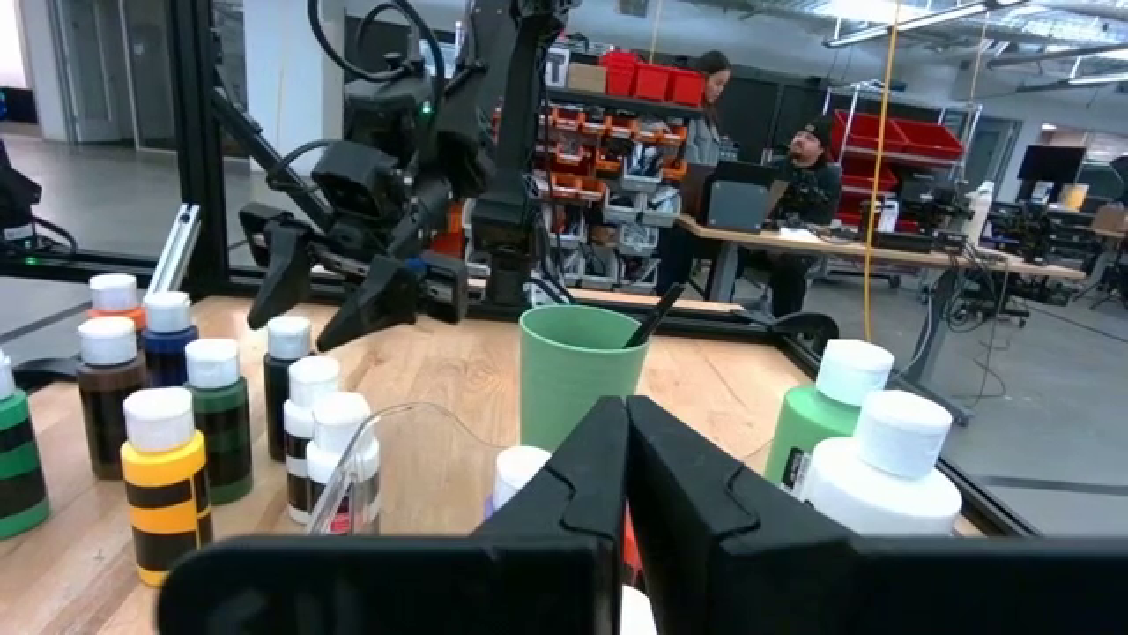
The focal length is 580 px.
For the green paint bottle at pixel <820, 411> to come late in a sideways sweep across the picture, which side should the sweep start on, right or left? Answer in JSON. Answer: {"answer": "left"}
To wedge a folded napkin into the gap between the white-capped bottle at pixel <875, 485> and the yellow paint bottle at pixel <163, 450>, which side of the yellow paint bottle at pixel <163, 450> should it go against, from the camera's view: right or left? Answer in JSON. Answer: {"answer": "right"}
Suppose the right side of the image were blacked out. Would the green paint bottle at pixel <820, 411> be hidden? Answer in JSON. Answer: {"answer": "yes"}
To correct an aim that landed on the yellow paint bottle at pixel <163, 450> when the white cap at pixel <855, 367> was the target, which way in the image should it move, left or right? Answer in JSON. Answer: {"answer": "right"}
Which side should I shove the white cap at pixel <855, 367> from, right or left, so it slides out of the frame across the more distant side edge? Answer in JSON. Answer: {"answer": "right"}
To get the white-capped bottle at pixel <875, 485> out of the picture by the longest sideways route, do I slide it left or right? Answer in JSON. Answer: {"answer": "left"}
